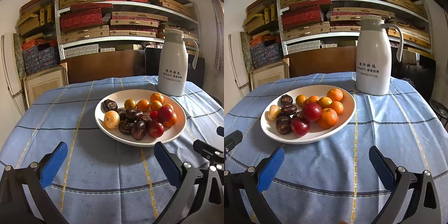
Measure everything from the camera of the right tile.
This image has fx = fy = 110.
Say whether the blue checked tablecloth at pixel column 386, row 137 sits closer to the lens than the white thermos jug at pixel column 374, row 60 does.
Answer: Yes
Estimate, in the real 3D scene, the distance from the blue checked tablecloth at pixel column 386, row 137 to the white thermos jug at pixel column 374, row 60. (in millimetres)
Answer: 243 millimetres
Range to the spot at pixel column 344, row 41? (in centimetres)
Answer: 101.5 centimetres
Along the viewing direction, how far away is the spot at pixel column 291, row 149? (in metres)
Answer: 0.198 metres
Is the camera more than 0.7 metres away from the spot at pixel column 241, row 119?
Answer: No
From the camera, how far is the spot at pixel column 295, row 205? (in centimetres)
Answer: 10.5 centimetres
